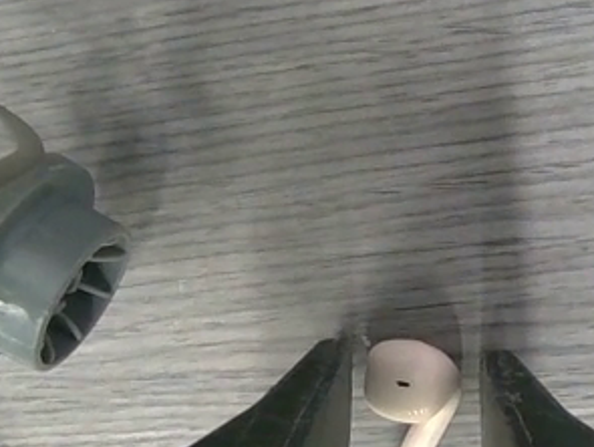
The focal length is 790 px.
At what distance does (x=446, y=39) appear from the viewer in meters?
0.128

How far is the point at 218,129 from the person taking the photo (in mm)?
143

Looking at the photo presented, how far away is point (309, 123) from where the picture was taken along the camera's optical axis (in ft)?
0.455

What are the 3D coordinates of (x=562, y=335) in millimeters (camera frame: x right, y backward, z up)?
(49, -139, -21)

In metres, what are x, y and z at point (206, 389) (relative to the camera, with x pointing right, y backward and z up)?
(-0.018, -0.163, -0.034)

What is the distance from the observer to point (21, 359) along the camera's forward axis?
0.125 metres

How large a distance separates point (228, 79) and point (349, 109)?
0.021 m

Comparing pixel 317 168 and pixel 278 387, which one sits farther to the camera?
pixel 317 168

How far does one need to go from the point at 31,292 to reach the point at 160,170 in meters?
0.037

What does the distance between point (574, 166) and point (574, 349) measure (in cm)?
3.5

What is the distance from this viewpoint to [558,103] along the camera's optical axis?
0.126m

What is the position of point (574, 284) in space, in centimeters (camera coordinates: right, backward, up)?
(5.0, -13.6, -1.1)

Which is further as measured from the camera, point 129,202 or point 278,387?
point 129,202

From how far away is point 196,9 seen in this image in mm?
137

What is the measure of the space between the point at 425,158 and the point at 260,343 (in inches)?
1.95

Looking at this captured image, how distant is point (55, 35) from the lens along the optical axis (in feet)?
0.476

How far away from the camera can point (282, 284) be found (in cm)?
15.0

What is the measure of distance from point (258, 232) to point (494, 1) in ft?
0.191

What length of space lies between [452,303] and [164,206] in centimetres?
5.6

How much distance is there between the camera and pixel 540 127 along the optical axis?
129mm
